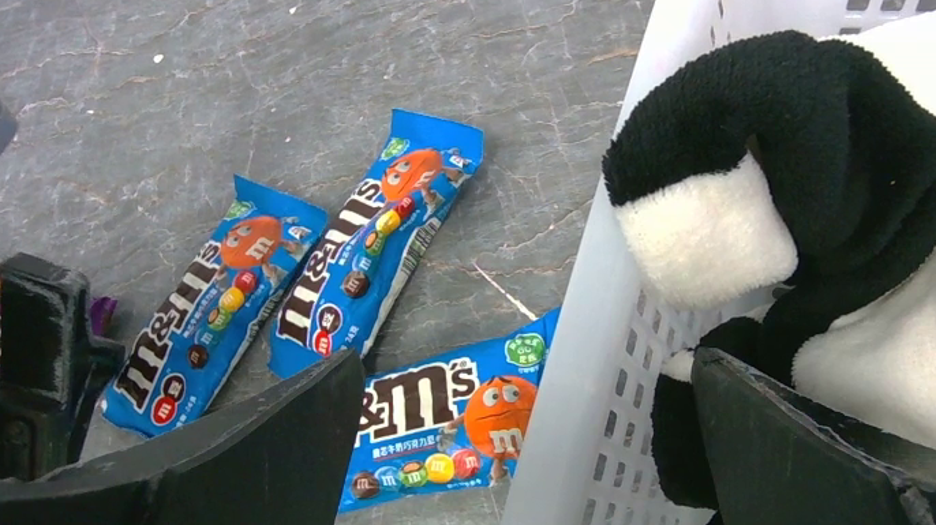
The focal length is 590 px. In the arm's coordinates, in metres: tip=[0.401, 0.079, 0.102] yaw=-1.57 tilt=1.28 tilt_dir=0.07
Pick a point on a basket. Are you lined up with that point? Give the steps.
Basket: pixel (613, 417)
Where the gripper would land if lowered vertically: (582, 422)
Error right in the picture ≈ 0.021 m
Error up in the picture ≈ -0.014 m
Picture right, in the arm's axes = (cos(yaw), sin(yaw)) = (cos(-1.57), sin(-1.57)) = (0.001, -1.000)
Picture up, in the arm's axes = (-sin(yaw), cos(yaw)) = (1.000, 0.001)
Move = error right · picture right + error up · picture up = 0.021 · (0.001, -1.000) + (-0.014) · (1.000, 0.001) = (-0.014, -0.021) m
New position = tip + move = (0.401, 0.079) + (-0.014, -0.021) = (0.387, 0.058) m
Distance to move = √((-0.014)² + (-0.021)²) = 0.025 m
Lined up (within 0.02 m)? 0.025 ≥ 0.02, so no
